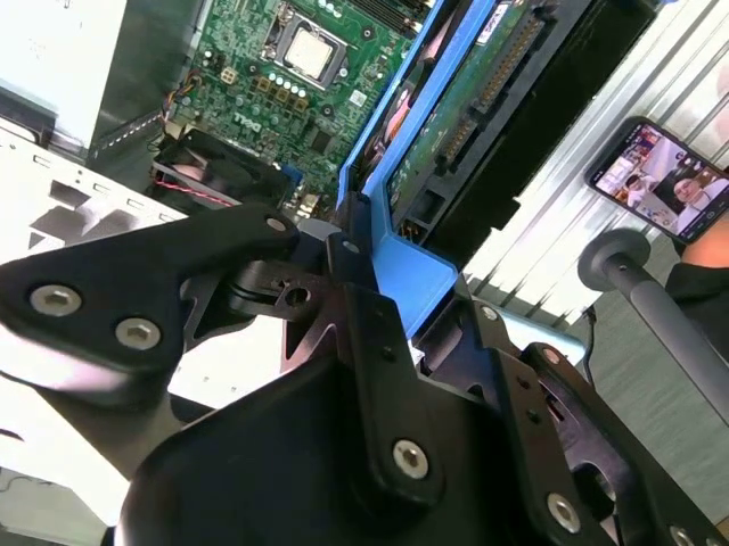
Query: Depth to the surface at x=670, y=63, please. Use millimeters. Number only.
Result: 417
Query: Depth to the surface at x=304, y=247, please. Use millimeters. Number only.
Result: 115
Query: Depth to the surface at x=437, y=458, please. Use millimeters. Number only.
Result: 68
Query: Depth to the surface at x=150, y=148, please. Use millimeters. Number only.
Result: 394
Query: Depth to the surface at x=640, y=385, please. Use millimeters. Number only.
Result: 1748
Query: Depth to the surface at x=662, y=112, please. Use millimeters. Number only.
Result: 439
Query: What's the z-distance of the surface at x=341, y=319 from the camera (millimeters)? Number only.
Result: 91
